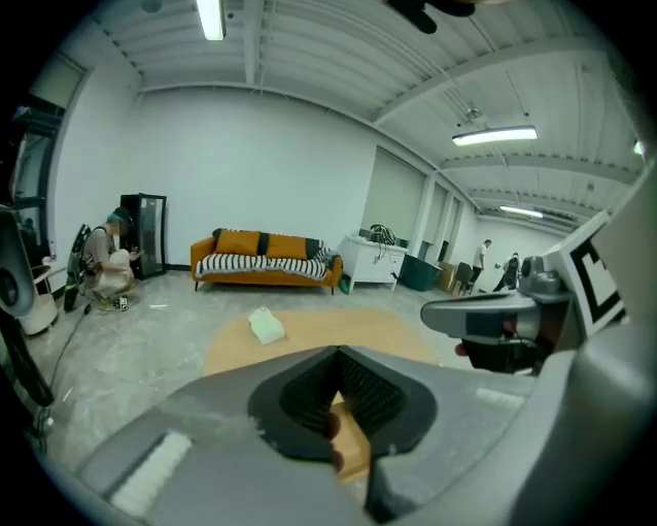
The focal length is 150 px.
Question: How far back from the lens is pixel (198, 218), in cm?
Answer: 169 centimeters.

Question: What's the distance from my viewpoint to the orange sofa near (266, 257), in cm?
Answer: 182 centimeters.

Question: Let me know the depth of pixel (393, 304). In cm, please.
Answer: 212 centimeters.

